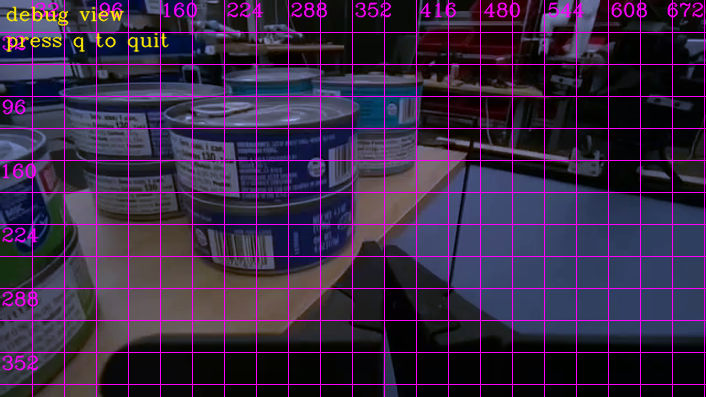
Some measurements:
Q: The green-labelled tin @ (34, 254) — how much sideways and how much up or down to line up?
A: Jog 3.7 inches to the left and 0.4 inches up.
